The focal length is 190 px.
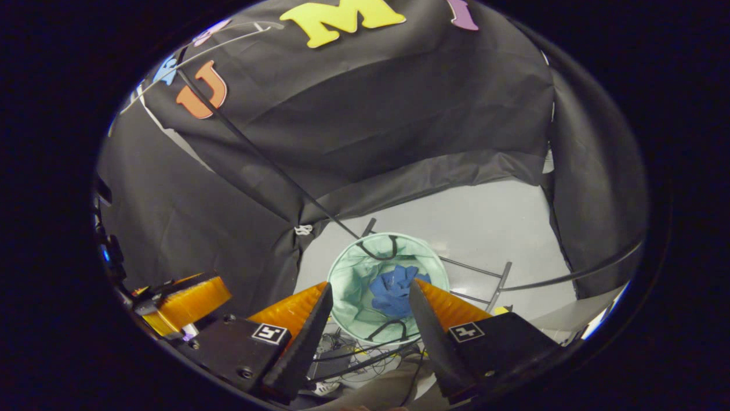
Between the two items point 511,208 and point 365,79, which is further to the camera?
point 511,208

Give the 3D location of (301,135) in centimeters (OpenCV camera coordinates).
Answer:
(-27.1, -34.0, 71.0)

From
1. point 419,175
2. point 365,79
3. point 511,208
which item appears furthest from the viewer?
point 419,175

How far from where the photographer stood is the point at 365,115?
2.212 feet

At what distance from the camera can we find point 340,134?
74.5 cm

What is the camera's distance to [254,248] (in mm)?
945

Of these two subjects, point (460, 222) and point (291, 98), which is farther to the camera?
point (460, 222)

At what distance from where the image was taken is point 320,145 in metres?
0.78

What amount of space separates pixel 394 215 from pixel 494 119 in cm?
84.4

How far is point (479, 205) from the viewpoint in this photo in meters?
0.88

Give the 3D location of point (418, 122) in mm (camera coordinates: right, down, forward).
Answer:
(236, -422, 731)

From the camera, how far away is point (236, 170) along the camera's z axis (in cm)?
80.9

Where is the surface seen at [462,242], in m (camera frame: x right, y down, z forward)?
(0.495, 0.213, 0.831)

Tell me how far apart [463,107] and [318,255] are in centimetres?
136.7

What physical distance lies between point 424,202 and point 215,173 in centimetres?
120.5

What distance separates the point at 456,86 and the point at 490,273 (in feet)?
3.07

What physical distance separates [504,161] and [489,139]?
0.580ft

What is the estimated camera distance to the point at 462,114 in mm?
658

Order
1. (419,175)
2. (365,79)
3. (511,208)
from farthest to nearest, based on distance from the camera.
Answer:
(419,175) > (511,208) > (365,79)

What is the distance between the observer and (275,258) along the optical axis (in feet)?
3.62

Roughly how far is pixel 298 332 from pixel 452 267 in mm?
891

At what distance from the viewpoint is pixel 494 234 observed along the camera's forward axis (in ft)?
2.48

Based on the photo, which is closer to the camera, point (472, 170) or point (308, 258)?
point (472, 170)
